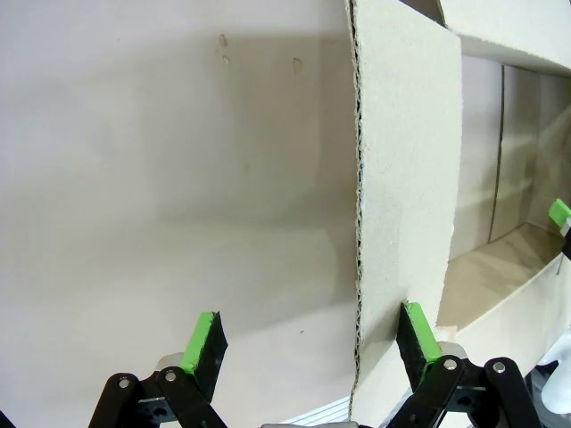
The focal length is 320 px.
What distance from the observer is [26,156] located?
0.170 m

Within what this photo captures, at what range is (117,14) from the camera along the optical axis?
164 mm

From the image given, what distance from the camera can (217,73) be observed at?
20.5 cm

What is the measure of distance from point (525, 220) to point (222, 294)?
1.587ft

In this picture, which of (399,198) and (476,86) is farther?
(476,86)

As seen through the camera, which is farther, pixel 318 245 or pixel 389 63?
pixel 318 245

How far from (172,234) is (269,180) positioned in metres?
0.085

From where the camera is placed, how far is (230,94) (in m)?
0.214

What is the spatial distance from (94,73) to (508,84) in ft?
1.446

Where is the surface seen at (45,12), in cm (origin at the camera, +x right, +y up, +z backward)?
(-16.2, 13.9, -14.0)

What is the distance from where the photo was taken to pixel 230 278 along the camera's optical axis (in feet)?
0.875

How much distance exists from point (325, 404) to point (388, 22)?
44.2 centimetres

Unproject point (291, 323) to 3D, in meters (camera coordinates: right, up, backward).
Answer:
(0.006, -0.104, -0.311)

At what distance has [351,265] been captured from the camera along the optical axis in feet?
1.033

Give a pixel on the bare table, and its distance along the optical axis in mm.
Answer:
[178, 178], 221 mm

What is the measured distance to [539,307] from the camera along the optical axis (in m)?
0.324

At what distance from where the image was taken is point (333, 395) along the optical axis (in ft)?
1.286

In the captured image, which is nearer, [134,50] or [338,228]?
[134,50]
